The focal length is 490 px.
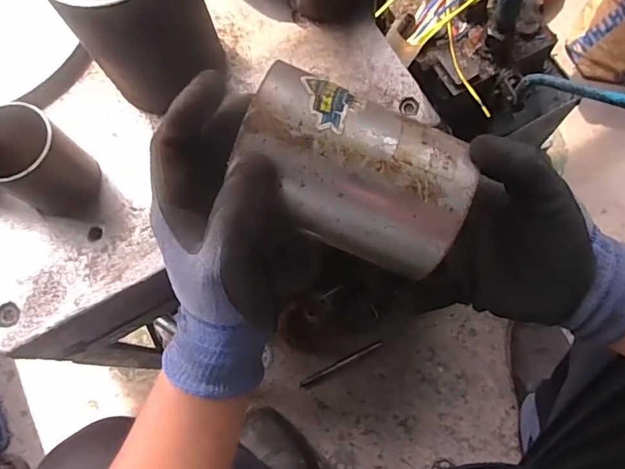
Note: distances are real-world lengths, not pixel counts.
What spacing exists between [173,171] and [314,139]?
0.271 feet

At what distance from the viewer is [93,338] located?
51.6 centimetres

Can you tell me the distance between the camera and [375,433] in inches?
31.74

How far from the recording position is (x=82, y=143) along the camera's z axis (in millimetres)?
490

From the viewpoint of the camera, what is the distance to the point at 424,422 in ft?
2.659

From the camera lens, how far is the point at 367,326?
32.78 inches

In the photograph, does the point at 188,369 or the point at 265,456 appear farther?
the point at 265,456

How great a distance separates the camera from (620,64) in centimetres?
93.0

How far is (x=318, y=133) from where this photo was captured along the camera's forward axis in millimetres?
259

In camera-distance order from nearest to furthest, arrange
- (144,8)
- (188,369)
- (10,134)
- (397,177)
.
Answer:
(397,177), (188,369), (144,8), (10,134)

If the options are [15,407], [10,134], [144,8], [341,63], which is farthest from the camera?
[15,407]

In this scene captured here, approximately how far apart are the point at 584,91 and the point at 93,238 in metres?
0.491

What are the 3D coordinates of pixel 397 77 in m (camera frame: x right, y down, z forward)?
(0.087, -0.160, 0.492)

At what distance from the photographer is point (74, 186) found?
45.5 cm

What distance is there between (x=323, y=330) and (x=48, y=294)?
470 millimetres

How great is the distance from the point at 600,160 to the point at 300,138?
0.867 m

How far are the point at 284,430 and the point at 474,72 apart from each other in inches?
23.69

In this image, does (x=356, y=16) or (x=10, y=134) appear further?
(x=356, y=16)

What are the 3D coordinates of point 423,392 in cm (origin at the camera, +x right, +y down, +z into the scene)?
(19.0, 26.9, 82.2)

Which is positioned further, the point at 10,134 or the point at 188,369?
the point at 10,134

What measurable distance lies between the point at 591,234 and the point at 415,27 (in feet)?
1.298

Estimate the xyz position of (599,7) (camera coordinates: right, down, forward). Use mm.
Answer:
(568, -449, 933)

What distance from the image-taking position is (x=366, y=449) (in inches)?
31.55
